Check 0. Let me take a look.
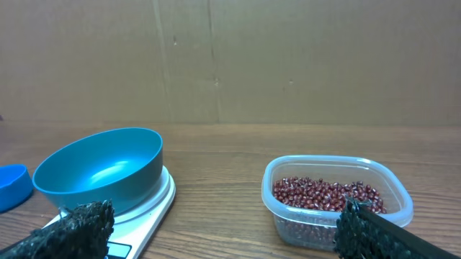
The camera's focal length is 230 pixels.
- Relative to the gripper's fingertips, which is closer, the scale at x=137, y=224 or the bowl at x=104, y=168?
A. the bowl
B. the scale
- B. the scale
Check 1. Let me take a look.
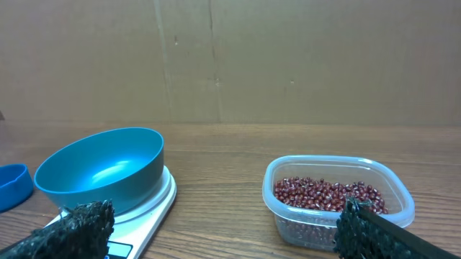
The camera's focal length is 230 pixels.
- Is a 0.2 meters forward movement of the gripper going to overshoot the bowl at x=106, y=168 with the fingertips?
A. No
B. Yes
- A. No
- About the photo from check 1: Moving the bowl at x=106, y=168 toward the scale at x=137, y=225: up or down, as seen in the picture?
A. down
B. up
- A. down
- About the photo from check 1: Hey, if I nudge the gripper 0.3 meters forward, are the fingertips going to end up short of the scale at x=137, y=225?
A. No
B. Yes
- A. No
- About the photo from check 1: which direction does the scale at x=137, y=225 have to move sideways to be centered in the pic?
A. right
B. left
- A. right
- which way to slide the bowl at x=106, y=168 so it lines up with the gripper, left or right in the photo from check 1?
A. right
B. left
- A. right
